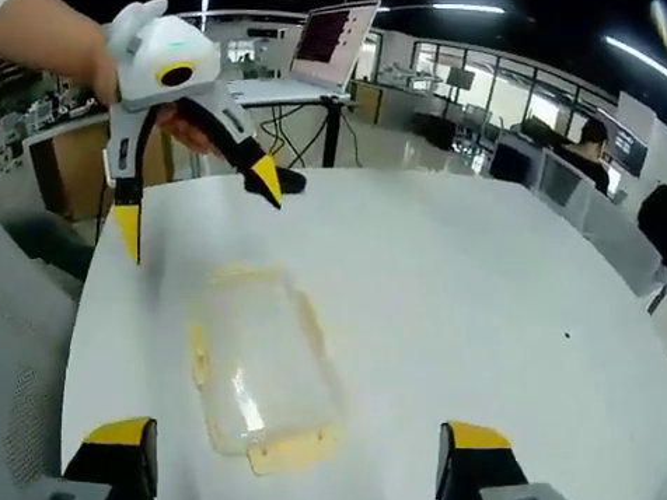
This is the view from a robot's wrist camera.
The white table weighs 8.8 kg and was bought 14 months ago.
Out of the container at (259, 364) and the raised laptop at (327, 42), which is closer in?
container

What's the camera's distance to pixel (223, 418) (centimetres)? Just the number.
18.2

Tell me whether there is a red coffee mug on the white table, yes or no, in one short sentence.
No, there is no red coffee mug on the white table.

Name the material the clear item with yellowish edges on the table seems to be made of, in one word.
Plastic

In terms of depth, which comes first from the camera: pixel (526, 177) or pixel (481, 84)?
pixel (526, 177)

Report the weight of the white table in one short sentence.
The white table weighs 8.8 kg.

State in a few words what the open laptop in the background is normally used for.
Computing and viewing information

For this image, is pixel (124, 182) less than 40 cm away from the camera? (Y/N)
Y.

